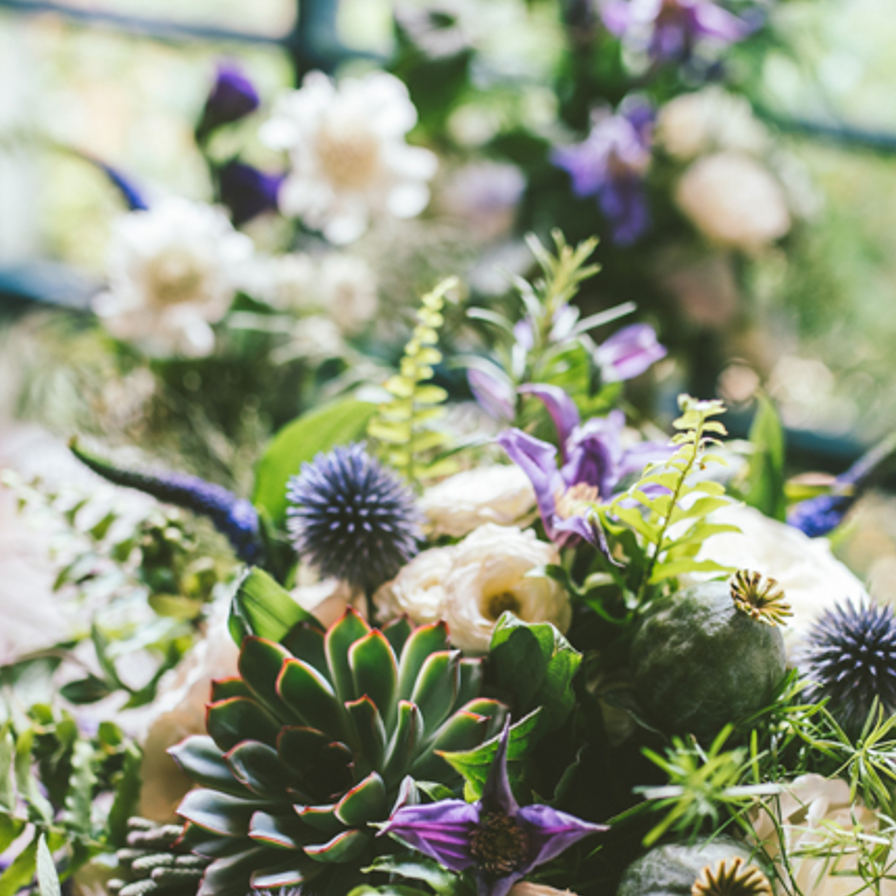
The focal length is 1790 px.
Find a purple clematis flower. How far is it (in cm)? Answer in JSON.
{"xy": [490, 834], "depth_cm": 47.7}
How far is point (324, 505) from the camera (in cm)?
55.3
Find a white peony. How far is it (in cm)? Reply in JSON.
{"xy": [844, 886], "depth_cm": 50.9}
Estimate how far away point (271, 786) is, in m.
0.516
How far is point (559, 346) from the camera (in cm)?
61.6
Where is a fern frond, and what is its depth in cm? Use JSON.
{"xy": [415, 394], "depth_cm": 58.4}
